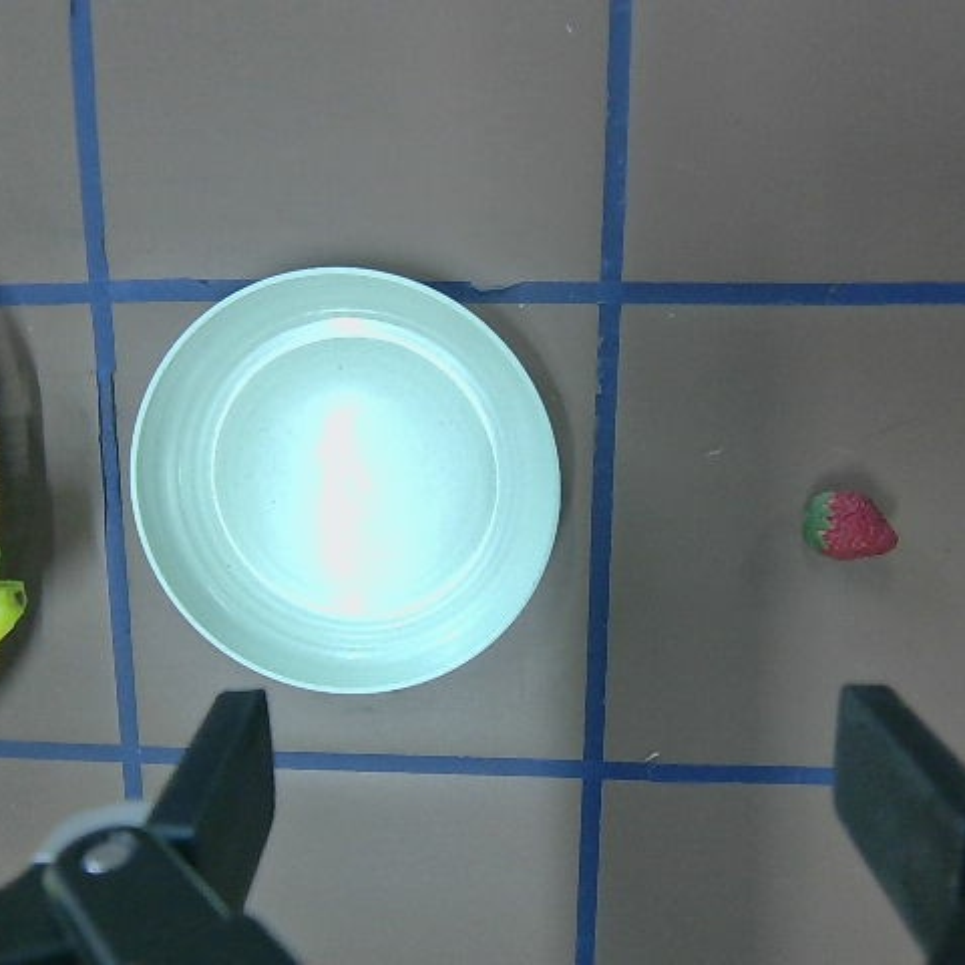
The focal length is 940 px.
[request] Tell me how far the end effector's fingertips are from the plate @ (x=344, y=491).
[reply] approx. 29.6 centimetres
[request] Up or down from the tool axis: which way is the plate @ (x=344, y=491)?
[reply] down
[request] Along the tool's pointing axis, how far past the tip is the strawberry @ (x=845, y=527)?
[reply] approx. 25.6 centimetres
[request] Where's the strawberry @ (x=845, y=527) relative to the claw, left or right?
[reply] right
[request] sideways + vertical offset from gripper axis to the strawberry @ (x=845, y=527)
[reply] 14.1 centimetres right; 3.5 centimetres down
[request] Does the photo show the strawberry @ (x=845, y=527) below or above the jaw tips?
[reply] above
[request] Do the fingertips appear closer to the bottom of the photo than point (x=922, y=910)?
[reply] no
